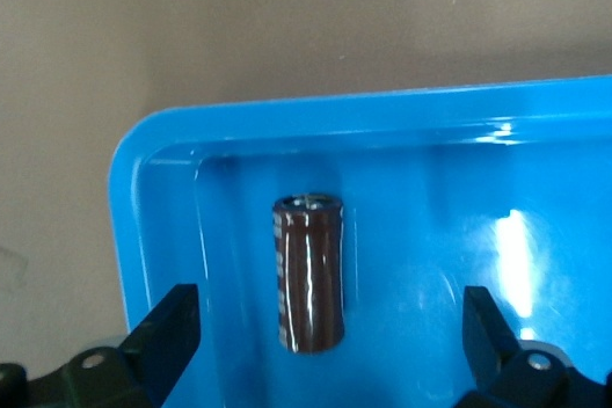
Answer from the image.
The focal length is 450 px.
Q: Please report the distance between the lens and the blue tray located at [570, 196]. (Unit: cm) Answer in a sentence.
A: The distance between the lens and the blue tray located at [570, 196] is 18.6 cm.
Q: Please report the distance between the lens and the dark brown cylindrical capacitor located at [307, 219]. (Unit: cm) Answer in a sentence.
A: The distance between the lens and the dark brown cylindrical capacitor located at [307, 219] is 17.9 cm.
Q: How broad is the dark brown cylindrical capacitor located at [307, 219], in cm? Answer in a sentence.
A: The real-world width of the dark brown cylindrical capacitor located at [307, 219] is close to 2.6 cm.
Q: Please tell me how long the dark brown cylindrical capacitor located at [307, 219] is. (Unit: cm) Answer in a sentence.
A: The length of the dark brown cylindrical capacitor located at [307, 219] is about 6.6 cm.
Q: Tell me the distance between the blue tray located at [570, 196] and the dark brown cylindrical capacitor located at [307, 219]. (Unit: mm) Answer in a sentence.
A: The blue tray located at [570, 196] and the dark brown cylindrical capacitor located at [307, 219] are 109 mm apart.
